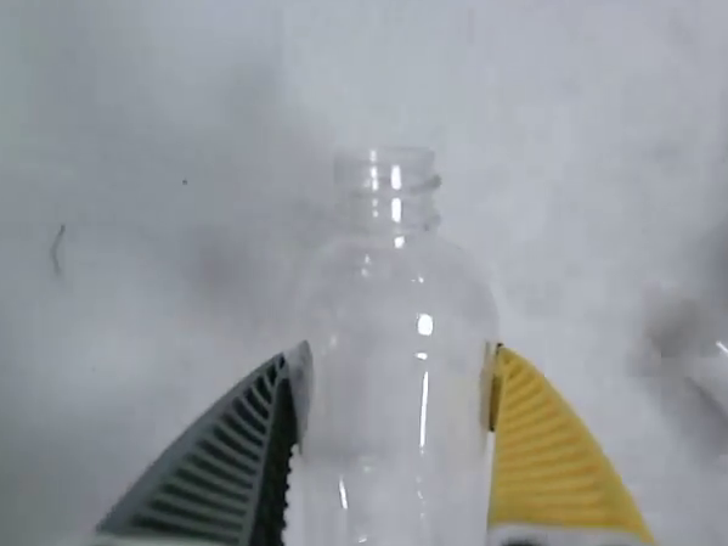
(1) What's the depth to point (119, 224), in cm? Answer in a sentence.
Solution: From where the picture was taken, point (119, 224) is about 17.9 centimetres away.
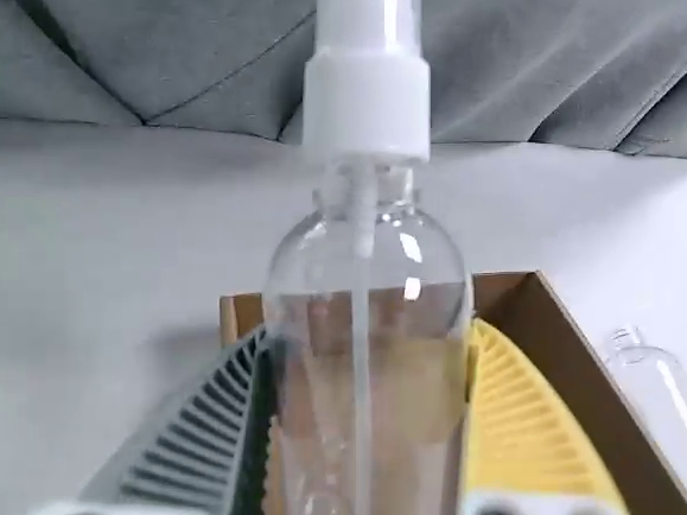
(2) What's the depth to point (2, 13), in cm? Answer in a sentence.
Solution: From where the picture was taken, point (2, 13) is about 35.1 centimetres away.
